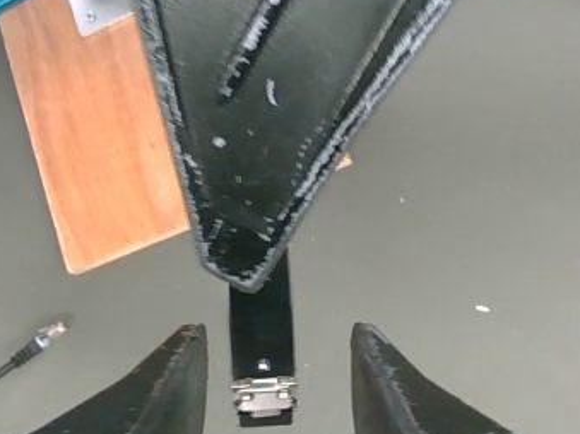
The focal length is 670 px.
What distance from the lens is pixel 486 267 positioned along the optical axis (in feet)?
1.447

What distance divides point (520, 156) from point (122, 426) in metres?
0.409

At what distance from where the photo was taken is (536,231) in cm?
43.9

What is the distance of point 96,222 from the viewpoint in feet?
1.611

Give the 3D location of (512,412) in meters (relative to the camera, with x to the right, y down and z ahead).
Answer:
(0.142, 0.125, 0.421)

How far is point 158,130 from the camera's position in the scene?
493 millimetres

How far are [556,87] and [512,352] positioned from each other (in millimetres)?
179

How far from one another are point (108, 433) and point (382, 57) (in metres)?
0.074

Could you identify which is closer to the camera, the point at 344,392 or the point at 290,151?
the point at 290,151

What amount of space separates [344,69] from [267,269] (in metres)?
0.039

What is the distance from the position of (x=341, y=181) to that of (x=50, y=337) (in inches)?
9.39

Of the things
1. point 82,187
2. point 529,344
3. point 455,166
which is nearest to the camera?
point 529,344

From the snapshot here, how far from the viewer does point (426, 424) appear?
9.0cm

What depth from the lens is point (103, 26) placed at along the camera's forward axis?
51.6 cm

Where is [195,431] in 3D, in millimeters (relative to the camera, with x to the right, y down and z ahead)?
(-18, 42, 127)

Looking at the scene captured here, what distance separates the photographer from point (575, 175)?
0.441m

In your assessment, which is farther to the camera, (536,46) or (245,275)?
(536,46)

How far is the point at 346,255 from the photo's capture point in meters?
0.460

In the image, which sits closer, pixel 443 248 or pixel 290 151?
pixel 290 151

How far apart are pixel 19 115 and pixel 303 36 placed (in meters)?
0.470

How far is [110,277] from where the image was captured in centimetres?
48.9

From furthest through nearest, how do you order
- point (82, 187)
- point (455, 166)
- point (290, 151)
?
point (82, 187) > point (455, 166) > point (290, 151)

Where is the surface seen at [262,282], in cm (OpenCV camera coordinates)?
(-0.5, 1.3, 12.8)
